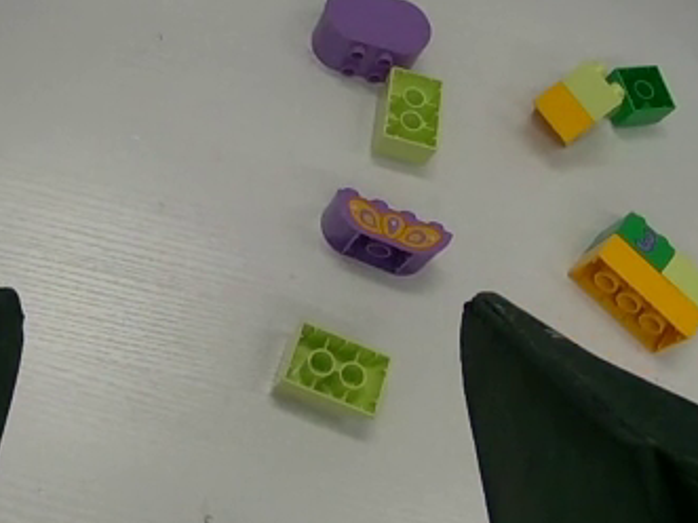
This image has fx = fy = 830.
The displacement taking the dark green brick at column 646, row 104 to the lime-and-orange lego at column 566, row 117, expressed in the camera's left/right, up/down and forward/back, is 63 mm left, 12 mm down and 36 mm back.
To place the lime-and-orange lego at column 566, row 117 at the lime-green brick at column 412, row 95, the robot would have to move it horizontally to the left in the image.
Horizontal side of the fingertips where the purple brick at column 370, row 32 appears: right
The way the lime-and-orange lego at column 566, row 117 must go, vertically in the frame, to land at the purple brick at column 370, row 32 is up.
